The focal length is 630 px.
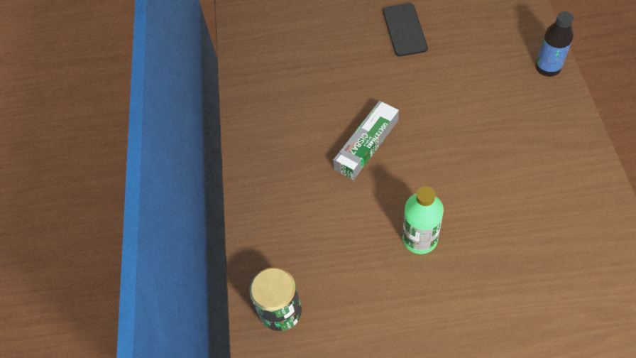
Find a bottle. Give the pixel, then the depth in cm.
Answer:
(555, 45), 124.9 cm

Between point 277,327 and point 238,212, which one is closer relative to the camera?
point 277,327

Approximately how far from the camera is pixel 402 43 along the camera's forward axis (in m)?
1.39

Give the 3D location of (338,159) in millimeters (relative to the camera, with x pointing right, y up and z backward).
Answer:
(40, 37, -1212)

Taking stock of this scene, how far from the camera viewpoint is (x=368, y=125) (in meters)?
1.25

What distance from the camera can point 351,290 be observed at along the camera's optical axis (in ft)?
3.65

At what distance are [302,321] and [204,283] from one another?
0.25 meters

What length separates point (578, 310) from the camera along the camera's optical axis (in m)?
1.06

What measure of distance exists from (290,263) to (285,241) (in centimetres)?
4.4

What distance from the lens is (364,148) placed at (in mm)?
1220

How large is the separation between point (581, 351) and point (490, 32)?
2.334 feet

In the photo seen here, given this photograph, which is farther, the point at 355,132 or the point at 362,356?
the point at 355,132

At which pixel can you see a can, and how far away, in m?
(275,298), 0.998 m

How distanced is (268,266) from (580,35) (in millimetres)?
1783

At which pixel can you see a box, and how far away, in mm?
[365,140], 1230 mm

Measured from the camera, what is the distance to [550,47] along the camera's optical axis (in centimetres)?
126.0

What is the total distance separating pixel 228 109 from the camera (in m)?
1.34

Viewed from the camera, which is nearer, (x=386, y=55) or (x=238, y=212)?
(x=238, y=212)

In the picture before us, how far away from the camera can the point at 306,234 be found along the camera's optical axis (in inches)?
46.32

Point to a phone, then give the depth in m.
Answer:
(404,30), 1.413 m

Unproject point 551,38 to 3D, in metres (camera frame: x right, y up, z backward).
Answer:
(0.459, 0.277, -1.243)
